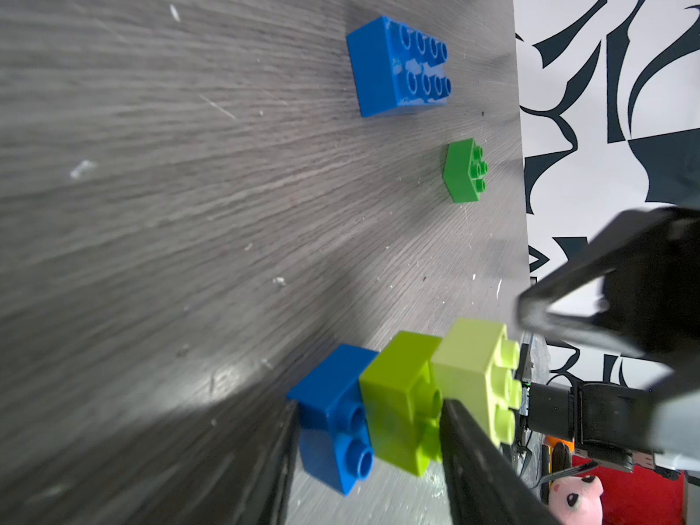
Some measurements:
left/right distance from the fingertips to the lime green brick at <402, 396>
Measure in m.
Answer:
right: 0.011 meters
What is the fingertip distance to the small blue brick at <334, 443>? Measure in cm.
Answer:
1.8 centimeters
